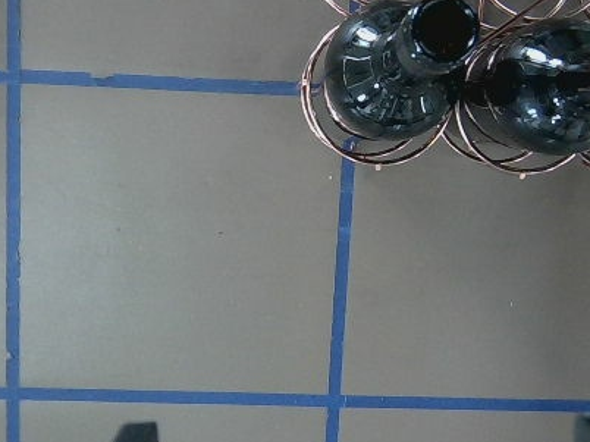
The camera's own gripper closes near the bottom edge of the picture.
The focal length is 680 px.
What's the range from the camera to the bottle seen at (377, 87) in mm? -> 323 mm
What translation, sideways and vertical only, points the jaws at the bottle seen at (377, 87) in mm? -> 19 mm to the right / 88 mm up
